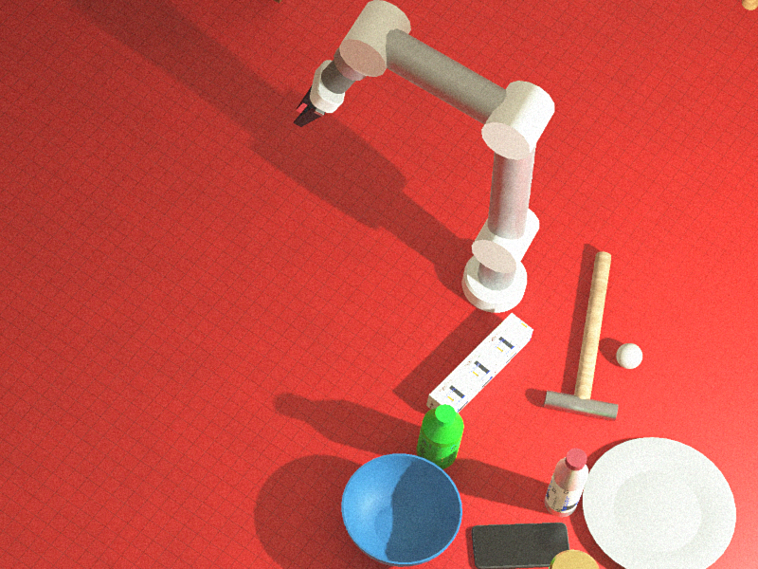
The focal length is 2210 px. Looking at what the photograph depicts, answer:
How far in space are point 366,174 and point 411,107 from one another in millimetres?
155

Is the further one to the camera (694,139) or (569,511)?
(694,139)

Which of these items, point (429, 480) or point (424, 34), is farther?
point (424, 34)

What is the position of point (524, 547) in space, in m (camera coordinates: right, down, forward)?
(0.213, 0.384, 3.232)

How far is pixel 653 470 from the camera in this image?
3.318 m

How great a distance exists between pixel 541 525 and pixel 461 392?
235mm

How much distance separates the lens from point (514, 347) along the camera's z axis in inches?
132.66

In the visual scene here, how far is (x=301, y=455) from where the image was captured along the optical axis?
3287mm

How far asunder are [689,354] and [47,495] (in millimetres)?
1006

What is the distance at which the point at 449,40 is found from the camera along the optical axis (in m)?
3.702

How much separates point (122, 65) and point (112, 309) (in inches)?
18.10

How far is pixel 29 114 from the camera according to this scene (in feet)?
11.666

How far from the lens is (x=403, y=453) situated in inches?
127.16

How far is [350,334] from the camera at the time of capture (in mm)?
3399

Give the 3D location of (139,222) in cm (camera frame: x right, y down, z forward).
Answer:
(-37.5, -9.7, 347.0)

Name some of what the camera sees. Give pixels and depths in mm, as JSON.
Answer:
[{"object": "box", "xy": [481, 364], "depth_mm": 3350}, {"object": "phone", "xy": [518, 544], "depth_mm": 3233}]

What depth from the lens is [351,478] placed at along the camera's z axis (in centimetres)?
320.3
